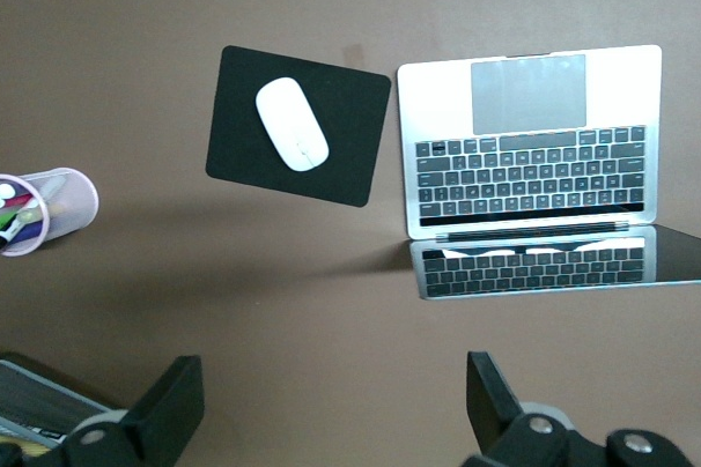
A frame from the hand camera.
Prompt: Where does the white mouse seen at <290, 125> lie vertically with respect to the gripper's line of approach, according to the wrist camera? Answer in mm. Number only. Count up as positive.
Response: 111

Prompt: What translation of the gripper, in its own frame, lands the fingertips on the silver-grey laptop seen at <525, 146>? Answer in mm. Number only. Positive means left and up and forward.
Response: -199, 87, 376

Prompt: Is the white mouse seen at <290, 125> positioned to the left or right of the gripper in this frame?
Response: left

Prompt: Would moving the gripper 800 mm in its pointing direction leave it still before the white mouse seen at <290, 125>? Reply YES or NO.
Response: NO

